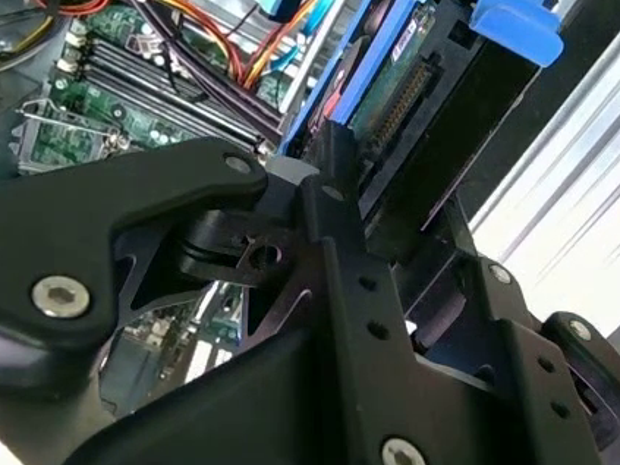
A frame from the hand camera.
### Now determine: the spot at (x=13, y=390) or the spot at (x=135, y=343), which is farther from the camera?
the spot at (x=135, y=343)

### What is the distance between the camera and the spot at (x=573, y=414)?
~8.4 cm

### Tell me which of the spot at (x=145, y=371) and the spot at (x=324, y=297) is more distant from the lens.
the spot at (x=145, y=371)

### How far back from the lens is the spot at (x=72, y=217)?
~8.0 cm

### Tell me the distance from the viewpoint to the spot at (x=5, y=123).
~40.2 cm

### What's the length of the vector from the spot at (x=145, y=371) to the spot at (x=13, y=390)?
~43.2 cm

